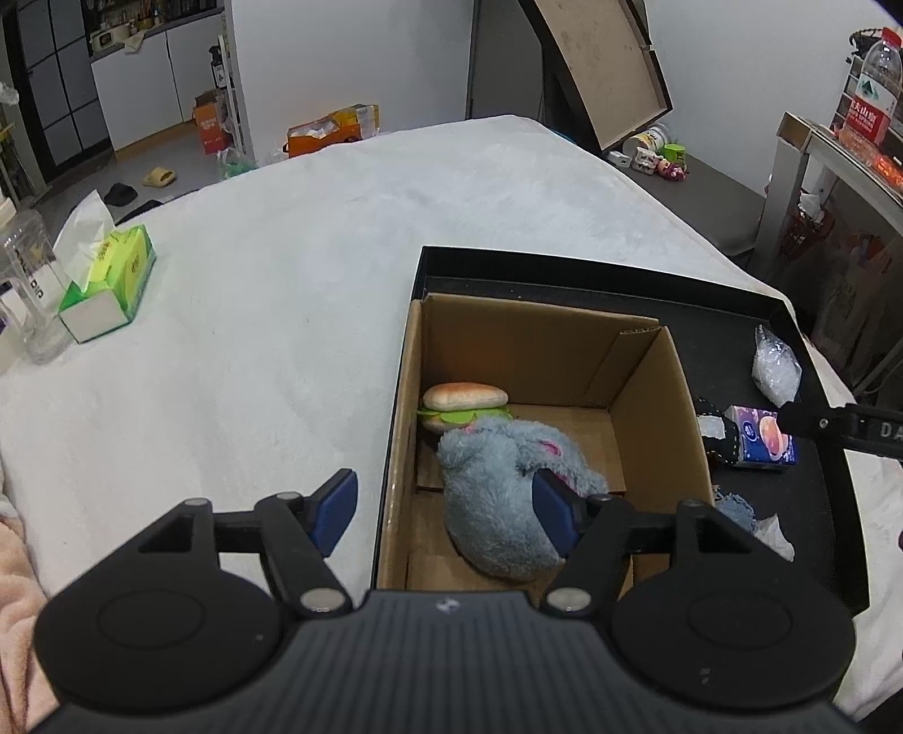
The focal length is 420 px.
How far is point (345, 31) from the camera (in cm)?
105.6
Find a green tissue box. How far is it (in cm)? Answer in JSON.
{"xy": [110, 283], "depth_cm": 33.4}
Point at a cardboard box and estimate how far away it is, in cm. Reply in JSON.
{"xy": [649, 396], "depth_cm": 24.1}
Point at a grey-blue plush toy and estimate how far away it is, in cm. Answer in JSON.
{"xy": [497, 486], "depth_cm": 19.5}
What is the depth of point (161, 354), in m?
0.340
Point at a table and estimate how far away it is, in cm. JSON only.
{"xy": [283, 283], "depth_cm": 39.7}
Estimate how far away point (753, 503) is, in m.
0.263
